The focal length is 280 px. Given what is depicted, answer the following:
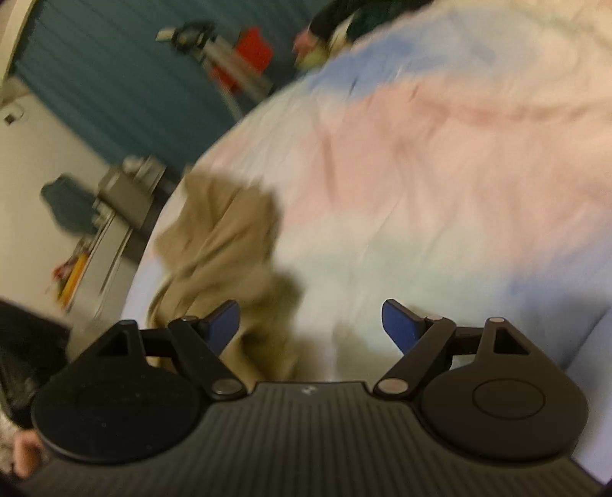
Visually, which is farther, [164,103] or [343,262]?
[164,103]

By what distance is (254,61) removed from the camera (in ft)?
3.567

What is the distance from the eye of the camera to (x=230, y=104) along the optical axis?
1.137 meters

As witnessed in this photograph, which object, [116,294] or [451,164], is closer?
[451,164]

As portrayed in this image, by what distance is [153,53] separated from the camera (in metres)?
1.302

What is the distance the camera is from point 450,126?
9.17 inches

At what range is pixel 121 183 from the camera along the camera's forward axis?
1.296 meters

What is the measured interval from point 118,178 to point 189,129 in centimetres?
65.2

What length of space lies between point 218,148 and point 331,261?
0.551 metres

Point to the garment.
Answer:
(226, 245)

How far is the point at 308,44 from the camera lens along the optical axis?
3.666ft

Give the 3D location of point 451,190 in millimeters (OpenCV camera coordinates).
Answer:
(109, -37, 200)

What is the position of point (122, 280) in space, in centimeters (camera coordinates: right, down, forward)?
(-95.1, 21.2, 120.1)

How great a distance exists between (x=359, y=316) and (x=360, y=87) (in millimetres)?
356

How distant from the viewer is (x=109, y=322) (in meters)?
1.036

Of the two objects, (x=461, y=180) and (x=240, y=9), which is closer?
(x=461, y=180)

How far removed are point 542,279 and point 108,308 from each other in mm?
1470

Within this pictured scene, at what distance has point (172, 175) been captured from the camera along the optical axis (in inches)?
77.53
